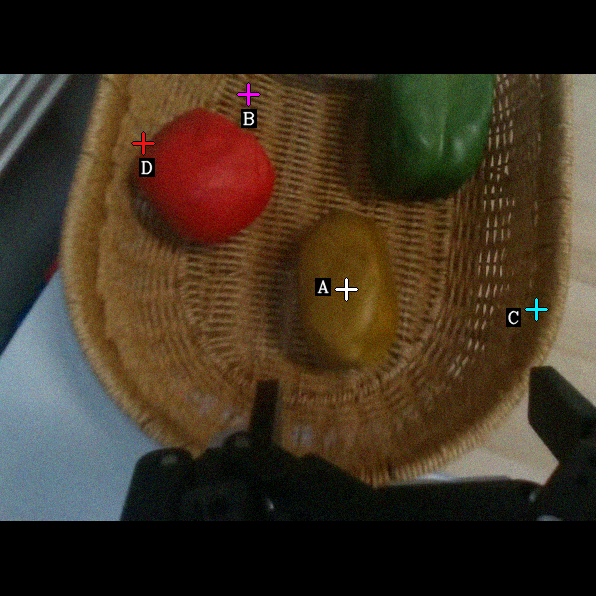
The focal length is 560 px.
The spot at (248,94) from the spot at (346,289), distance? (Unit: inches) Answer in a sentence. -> Measured point to point, the spot at (248,94) and the spot at (346,289) are 6.9 inches apart.
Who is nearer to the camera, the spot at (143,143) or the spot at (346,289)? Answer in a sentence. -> Weighing the spot at (143,143) against the spot at (346,289) for camera distance, the nearer is the spot at (346,289).
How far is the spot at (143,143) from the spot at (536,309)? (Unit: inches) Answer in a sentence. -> The spot at (143,143) and the spot at (536,309) sit about 9.9 inches from each other.
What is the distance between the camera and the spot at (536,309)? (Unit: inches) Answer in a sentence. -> The spot at (536,309) appears at a camera distance of 12.1 inches.
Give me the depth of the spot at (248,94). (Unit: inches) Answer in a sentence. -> In camera coordinates, the spot at (248,94) has a depth of 15.4 inches.
